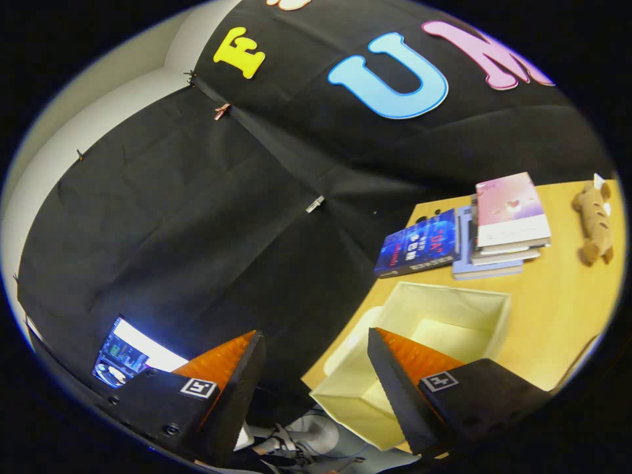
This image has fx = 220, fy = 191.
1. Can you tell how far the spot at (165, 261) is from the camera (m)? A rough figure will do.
The depth is 0.68 m.
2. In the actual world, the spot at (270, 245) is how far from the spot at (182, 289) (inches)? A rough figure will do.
I get 17 in.
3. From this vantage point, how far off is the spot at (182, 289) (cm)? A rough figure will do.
The spot at (182, 289) sits about 70 cm away.
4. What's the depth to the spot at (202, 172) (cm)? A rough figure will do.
That's 80 cm.
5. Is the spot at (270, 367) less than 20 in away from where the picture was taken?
No
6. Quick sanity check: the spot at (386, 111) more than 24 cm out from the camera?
Yes
